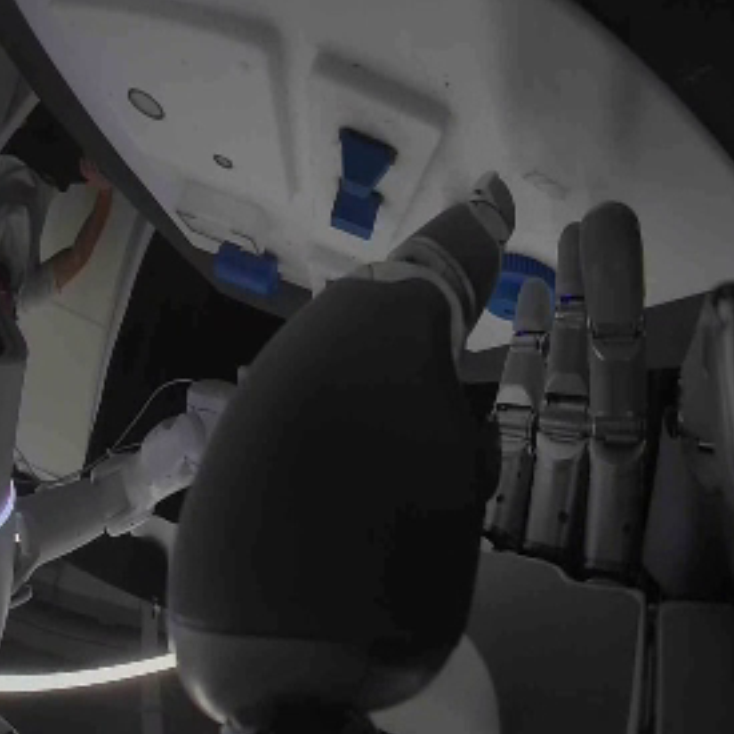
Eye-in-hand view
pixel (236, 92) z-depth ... 13.1 cm
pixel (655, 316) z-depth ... 18.6 cm
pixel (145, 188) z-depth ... 32.4 cm
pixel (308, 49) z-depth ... 11.2 cm
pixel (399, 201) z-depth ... 17.2 cm
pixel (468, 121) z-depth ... 11.8 cm
